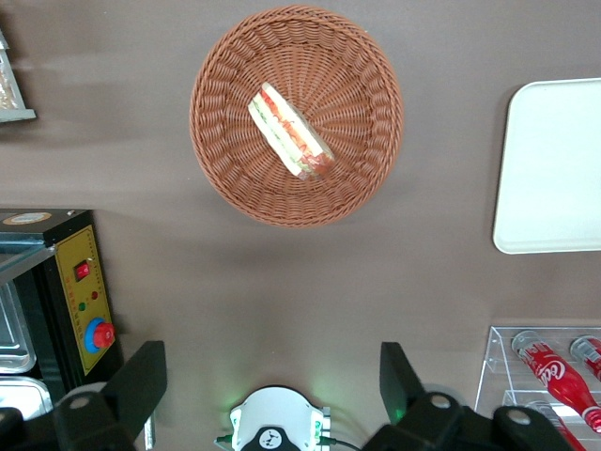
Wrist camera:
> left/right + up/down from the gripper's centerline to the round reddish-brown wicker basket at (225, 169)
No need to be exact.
101 mm left / 78 mm up
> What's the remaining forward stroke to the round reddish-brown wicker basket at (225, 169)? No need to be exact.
401 mm
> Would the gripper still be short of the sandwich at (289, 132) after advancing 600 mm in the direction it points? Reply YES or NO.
NO
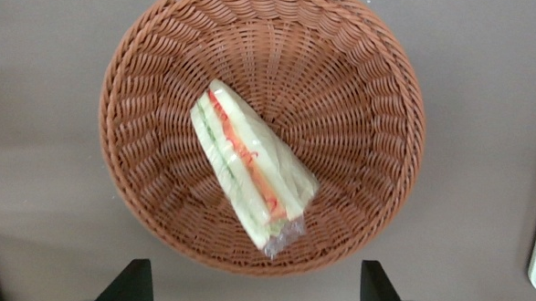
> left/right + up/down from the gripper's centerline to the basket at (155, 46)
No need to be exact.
99 mm left / 117 mm up
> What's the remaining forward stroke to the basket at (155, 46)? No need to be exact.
163 mm
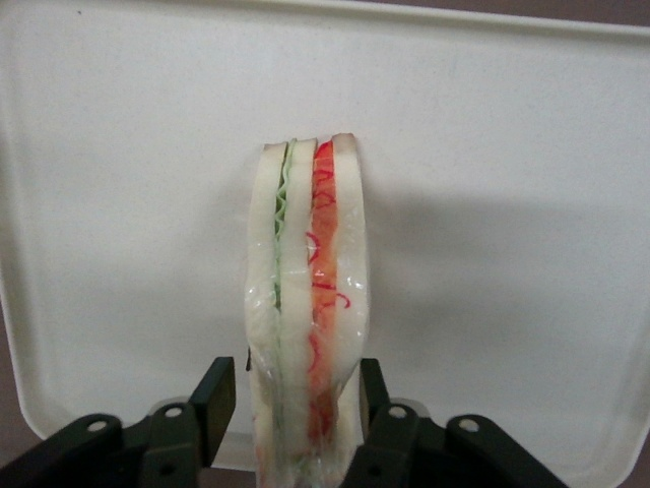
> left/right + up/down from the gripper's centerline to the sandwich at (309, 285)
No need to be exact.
5 mm right / 41 mm up
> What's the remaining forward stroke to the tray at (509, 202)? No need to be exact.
52 mm
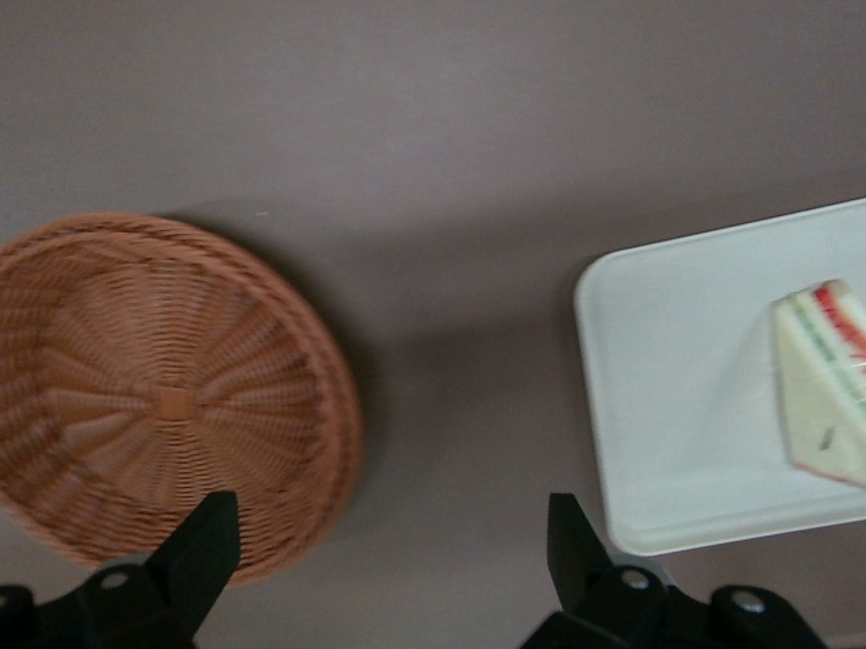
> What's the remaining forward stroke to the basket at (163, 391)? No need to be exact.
238 mm
